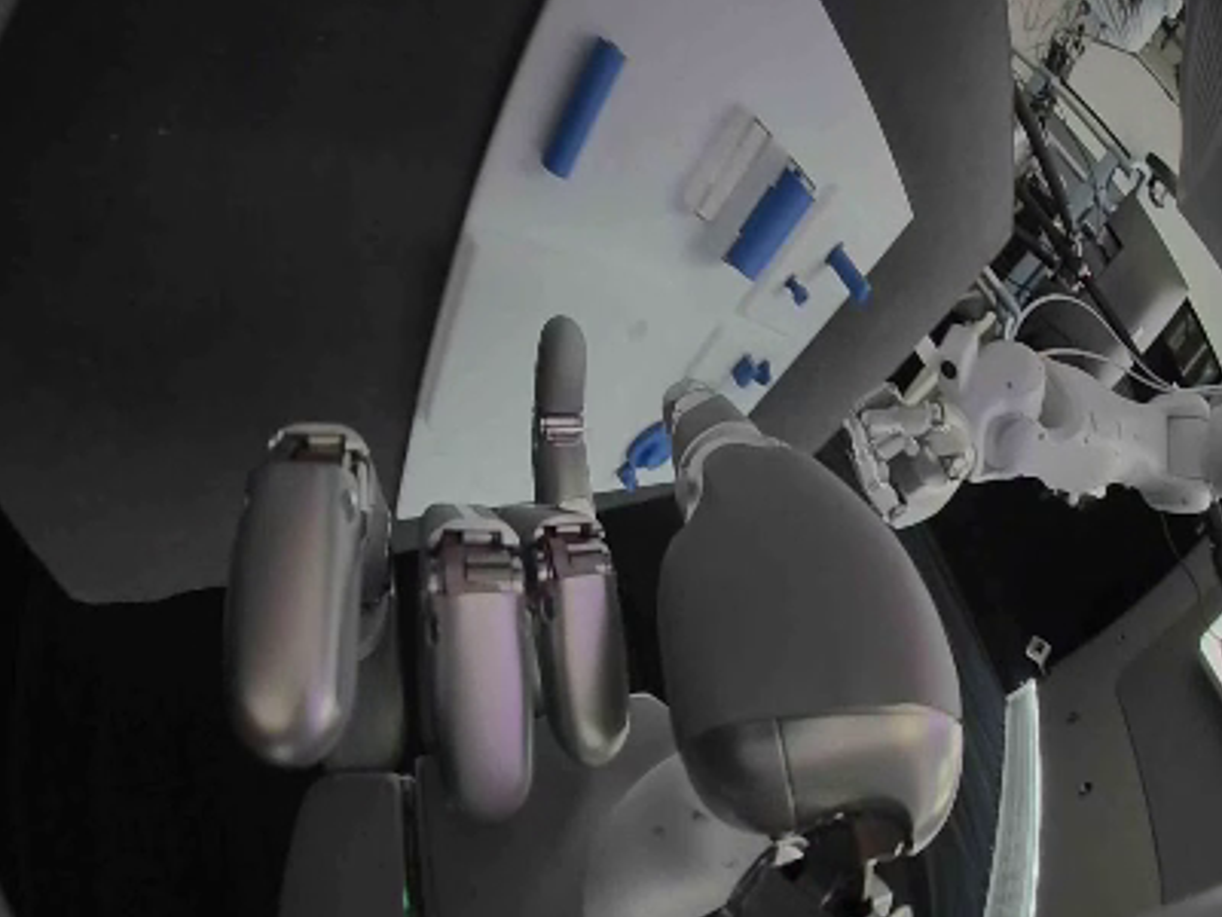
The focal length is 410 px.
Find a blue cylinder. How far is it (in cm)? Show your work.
Location: (603, 65)
Edge pixels: (552, 173), (613, 43)
Span in the image = √((613 - 552)² + (173 - 43)²) = 144 px
Actual span ≈ 5.0 cm
Distance = focal length · actual span / span in the image = 410 · 5.0 / 144 = 14.2 cm
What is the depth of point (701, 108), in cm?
17.6
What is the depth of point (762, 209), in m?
0.217
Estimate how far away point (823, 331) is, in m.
0.432
